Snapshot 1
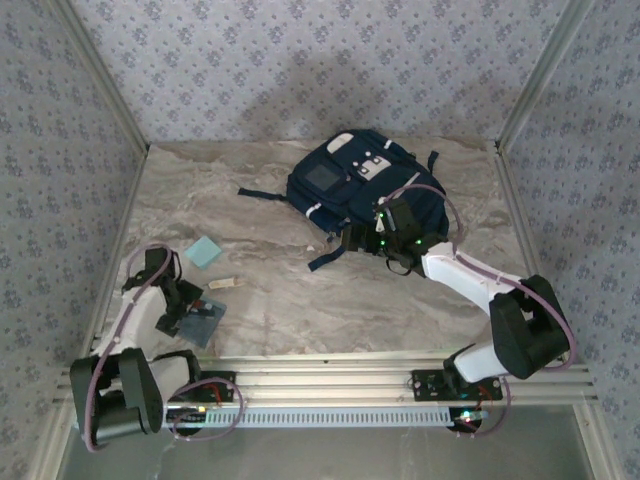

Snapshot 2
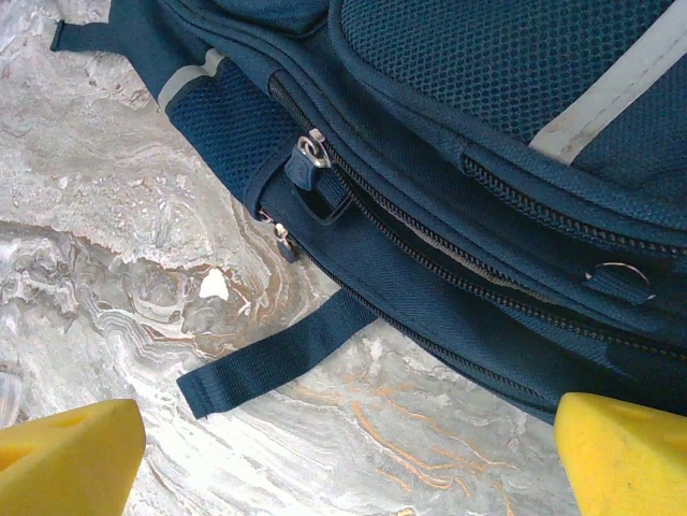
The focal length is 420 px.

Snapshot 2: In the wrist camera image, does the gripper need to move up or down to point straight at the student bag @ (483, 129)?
The gripper should go up.
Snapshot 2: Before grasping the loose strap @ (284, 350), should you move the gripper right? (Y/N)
N
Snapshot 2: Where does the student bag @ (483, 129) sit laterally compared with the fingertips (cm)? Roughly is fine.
For the student bag @ (483, 129): 3 cm right.
